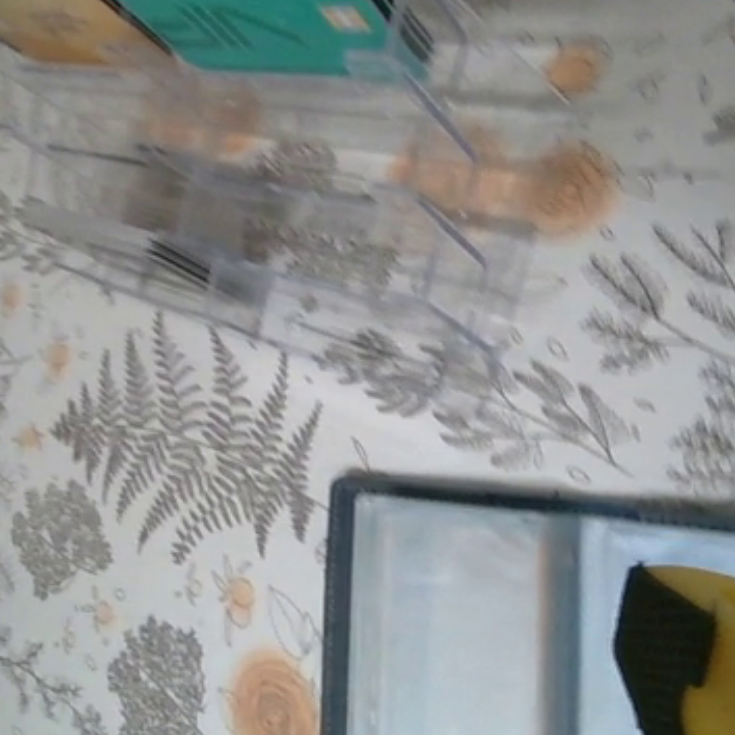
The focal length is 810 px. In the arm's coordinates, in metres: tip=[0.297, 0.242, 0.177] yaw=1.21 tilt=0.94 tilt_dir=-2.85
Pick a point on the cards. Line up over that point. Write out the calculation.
Cards: pixel (219, 1)
Going straight down, the gripper lands at: (656, 551)
Offset right in the image ≈ -0.060 m
Offset up in the image ≈ 0.138 m
Image right, in the arm's axes = (cos(yaw), sin(yaw)) = (cos(1.21), sin(1.21)) = (0.353, 0.936)
Image up, in the arm's axes = (-sin(yaw), cos(yaw)) = (-0.936, 0.353)
Move = offset right · image right + offset up · image up = -0.060 · (0.353, 0.936) + 0.138 · (-0.936, 0.353) = (-0.150, -0.007) m
New position = tip + move = (0.297, 0.242) + (-0.150, -0.007) = (0.147, 0.235) m
Distance to move = √((-0.150)² + (-0.007)²) = 0.150 m
Lined up before moving (within 0.02 m)? 0.150 ≥ 0.02, so no
